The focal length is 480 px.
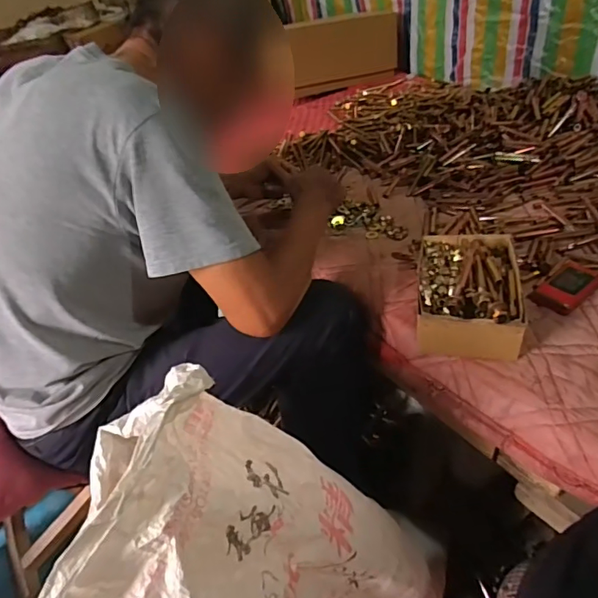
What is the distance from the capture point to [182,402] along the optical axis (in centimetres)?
45.1

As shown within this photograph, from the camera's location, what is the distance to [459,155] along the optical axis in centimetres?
101.3

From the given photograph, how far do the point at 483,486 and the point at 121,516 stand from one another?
0.830 meters

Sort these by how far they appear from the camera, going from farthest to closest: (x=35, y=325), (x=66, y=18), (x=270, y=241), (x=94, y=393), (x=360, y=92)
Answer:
(x=66, y=18) > (x=360, y=92) > (x=270, y=241) > (x=94, y=393) > (x=35, y=325)

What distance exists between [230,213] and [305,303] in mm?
179

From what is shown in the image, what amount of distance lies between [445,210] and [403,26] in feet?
3.077

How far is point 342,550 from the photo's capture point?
0.551 meters

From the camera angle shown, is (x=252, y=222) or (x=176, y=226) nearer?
(x=176, y=226)

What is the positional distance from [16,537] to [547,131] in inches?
52.59

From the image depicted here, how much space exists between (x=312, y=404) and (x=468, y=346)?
241mm

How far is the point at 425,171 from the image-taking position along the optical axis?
3.348 feet

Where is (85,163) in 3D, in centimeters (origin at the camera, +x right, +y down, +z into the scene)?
(-23.7, -15.1, 53.6)

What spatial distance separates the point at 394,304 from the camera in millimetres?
739

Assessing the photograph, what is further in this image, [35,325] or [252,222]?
[252,222]

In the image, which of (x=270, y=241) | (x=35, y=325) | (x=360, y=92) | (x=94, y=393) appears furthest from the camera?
(x=360, y=92)

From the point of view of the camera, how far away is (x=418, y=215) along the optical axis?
3.064ft

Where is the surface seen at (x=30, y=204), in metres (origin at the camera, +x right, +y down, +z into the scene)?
(-0.302, -0.106, 0.543)

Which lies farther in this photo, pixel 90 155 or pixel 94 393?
pixel 94 393

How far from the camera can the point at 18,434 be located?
26.90 inches

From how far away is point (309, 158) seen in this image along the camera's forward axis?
112.8cm

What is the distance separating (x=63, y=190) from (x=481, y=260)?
1.770 feet

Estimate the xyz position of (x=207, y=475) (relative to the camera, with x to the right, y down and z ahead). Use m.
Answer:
(-0.081, 0.155, 0.426)

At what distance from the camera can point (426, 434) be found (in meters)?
1.081
